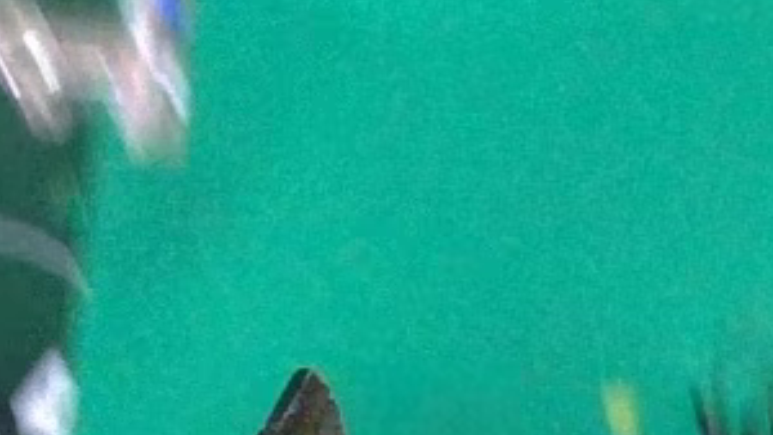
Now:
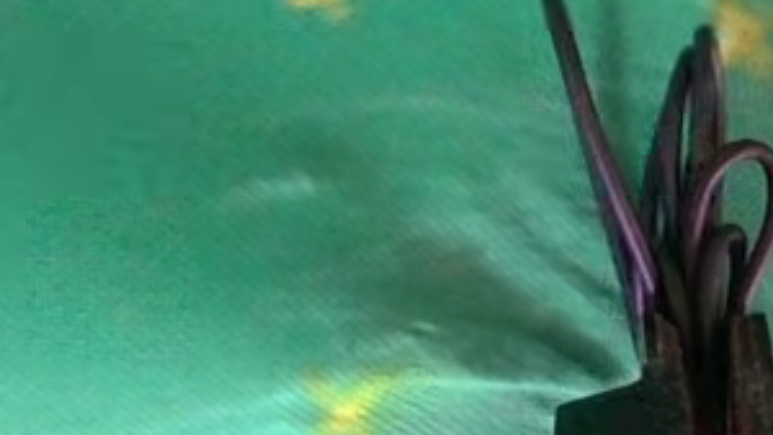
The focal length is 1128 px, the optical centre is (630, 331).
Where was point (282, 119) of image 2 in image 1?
out of view
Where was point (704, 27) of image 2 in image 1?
out of view
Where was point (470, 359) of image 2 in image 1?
out of view
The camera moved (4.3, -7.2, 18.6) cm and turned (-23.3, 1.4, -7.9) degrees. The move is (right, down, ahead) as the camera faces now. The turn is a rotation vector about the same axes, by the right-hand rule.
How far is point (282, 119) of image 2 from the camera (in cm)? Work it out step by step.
Match in image 1: out of view, so can't triangulate
Depth by eye ≈ 17.2 cm
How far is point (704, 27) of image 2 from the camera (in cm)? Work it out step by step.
Match in image 1: out of view, so can't triangulate
Depth by eye ≈ 18.2 cm
